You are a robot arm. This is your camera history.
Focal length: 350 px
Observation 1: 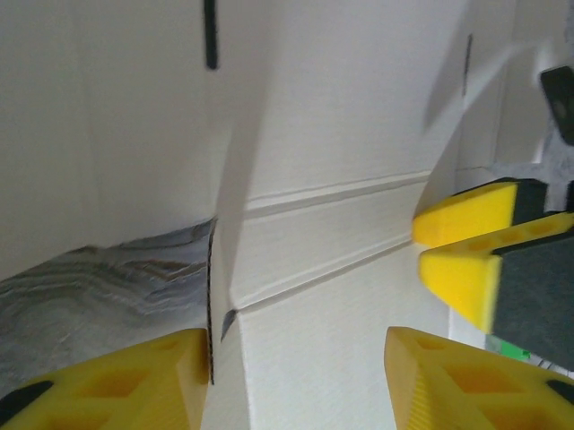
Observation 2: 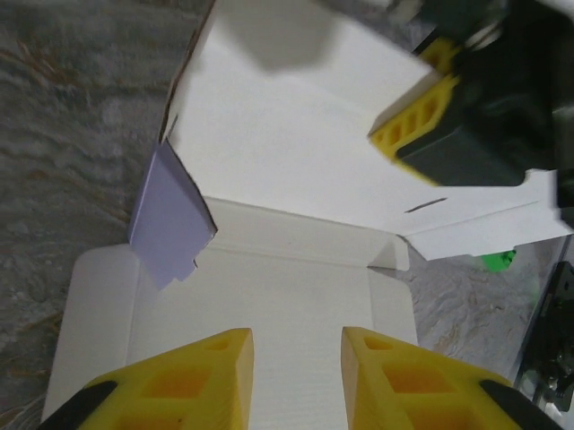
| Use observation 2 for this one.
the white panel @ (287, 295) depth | 0.268 m |
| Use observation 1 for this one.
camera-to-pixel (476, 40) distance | 0.261 m |
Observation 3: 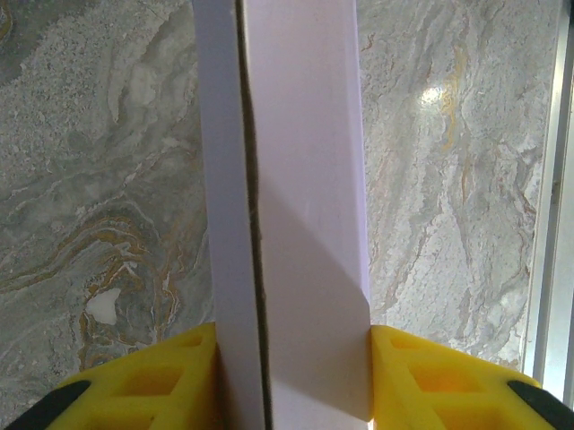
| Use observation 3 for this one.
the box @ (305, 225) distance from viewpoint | 0.076 m |
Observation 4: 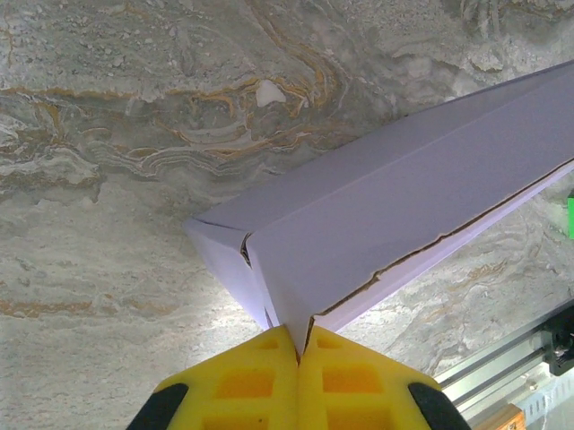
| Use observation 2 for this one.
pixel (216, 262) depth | 0.249 m |
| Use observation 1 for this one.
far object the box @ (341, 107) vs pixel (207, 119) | The box @ (341, 107) |
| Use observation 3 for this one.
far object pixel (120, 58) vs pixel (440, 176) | Pixel (440, 176) |
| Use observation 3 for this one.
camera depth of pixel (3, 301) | 0.195 m |
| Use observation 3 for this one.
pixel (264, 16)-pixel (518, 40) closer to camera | Pixel (264, 16) |
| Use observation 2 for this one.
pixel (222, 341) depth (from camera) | 0.081 m |
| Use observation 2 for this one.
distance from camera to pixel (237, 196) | 0.268 m |
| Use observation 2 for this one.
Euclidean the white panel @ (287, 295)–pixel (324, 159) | 0.113 m |
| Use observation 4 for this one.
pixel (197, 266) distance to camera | 0.247 m |
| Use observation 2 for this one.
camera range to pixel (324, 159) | 0.210 m |
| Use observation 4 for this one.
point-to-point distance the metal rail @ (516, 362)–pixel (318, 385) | 0.428 m |
